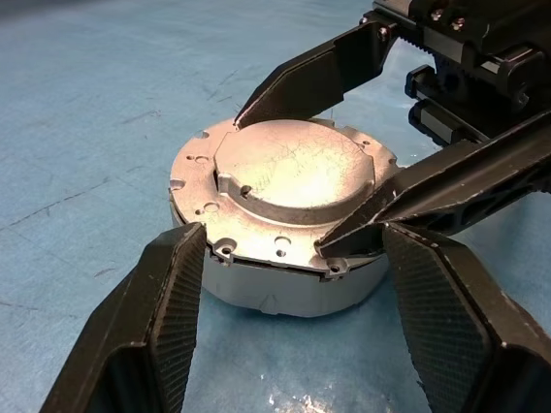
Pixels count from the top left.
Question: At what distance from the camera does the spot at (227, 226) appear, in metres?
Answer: About 0.130 m.

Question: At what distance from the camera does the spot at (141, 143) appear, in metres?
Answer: About 0.238 m.

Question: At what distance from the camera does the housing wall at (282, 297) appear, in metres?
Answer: About 0.135 m.

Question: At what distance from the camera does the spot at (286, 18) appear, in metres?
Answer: About 0.469 m.

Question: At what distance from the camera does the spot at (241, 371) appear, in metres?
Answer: About 0.133 m.

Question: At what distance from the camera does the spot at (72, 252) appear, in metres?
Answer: About 0.167 m.

